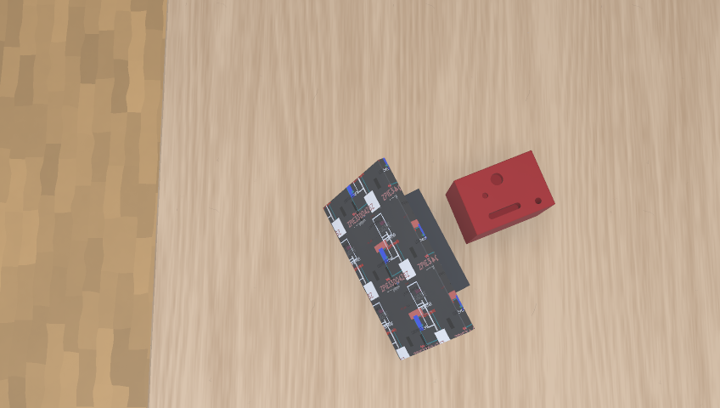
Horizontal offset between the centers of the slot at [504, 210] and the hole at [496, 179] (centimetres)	3 cm
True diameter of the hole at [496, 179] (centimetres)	1 cm
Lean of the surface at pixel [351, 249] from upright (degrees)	31 deg
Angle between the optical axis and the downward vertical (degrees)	9 deg
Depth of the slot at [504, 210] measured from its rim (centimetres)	1 cm
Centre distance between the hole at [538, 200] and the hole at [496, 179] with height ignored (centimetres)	4 cm
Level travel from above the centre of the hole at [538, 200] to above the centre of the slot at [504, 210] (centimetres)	3 cm
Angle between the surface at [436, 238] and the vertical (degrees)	90 deg
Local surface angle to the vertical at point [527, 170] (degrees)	90 deg
